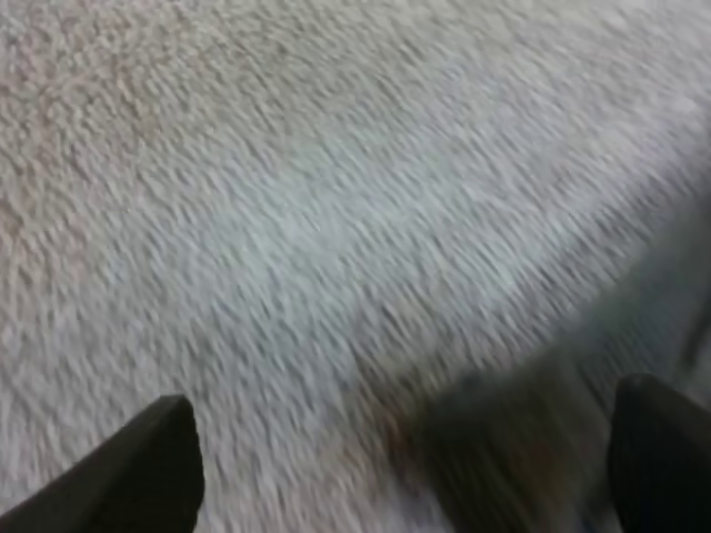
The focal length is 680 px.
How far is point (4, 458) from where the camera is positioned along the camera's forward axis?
133 mm

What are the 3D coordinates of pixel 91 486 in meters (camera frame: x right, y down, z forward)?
(-0.029, 0.022, 0.071)

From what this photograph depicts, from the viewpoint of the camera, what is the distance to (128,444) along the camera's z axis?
0.261 feet

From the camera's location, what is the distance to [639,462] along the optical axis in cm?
8.8

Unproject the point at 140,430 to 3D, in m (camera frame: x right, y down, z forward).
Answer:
(-0.028, 0.019, 0.083)

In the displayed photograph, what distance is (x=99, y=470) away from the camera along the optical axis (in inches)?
2.91

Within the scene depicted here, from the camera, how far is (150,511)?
3.28 inches

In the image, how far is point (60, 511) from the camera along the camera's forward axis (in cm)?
6.7

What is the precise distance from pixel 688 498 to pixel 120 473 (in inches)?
2.56

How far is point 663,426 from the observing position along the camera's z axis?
82 millimetres

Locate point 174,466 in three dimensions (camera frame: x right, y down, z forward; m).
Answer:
(-0.026, 0.025, 0.091)

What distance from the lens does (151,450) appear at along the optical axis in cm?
8.2

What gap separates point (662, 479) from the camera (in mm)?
83
